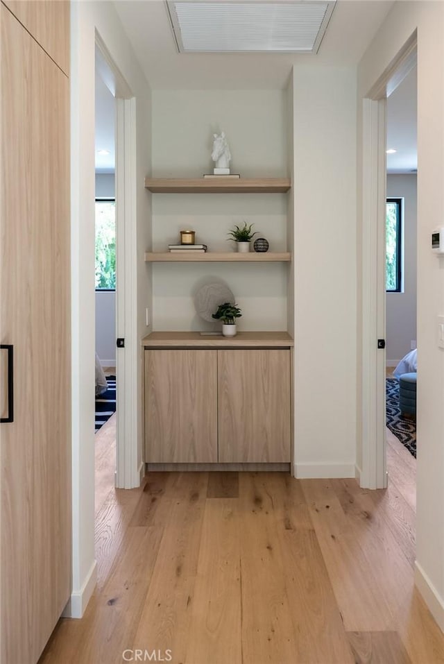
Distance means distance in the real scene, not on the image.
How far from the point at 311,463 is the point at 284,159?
2118 mm

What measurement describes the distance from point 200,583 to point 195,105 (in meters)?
3.12

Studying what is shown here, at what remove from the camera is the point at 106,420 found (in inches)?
196

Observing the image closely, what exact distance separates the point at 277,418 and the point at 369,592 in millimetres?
1494

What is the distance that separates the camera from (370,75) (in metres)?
3.14

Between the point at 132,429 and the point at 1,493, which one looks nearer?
the point at 1,493

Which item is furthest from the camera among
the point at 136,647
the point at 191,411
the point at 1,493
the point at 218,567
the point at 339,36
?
the point at 191,411

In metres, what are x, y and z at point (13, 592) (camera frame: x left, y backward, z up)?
(0.57, -1.52, -0.71)

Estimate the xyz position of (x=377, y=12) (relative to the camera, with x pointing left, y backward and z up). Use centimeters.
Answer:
(-76, -273, 157)

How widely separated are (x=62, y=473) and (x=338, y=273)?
221 centimetres

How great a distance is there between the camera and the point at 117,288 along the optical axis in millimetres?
3312

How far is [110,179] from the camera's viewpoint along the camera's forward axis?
764 cm

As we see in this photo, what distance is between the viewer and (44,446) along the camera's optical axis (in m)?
1.77

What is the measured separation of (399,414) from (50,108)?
13.9 ft

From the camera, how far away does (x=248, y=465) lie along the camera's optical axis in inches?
147

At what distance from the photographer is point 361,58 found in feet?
10.9

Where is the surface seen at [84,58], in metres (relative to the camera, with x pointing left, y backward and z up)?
(0.52, -2.11, 1.03)

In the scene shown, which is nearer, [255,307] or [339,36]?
[339,36]

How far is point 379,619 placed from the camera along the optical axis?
6.69ft

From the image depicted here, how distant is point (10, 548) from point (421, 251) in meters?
1.82

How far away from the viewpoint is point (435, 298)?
2.11 m

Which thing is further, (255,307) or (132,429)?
(255,307)

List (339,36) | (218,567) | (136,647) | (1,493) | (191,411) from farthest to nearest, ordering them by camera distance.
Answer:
1. (191,411)
2. (339,36)
3. (218,567)
4. (136,647)
5. (1,493)
